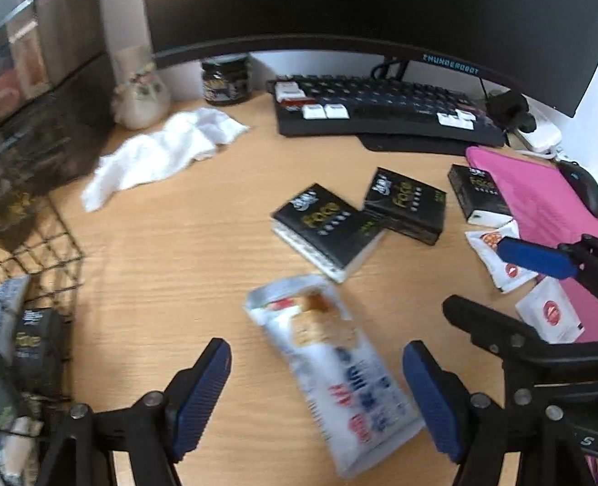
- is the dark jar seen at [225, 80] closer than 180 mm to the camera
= no
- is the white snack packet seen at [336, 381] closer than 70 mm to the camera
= no
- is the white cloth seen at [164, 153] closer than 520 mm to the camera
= yes
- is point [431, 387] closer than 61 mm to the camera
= no
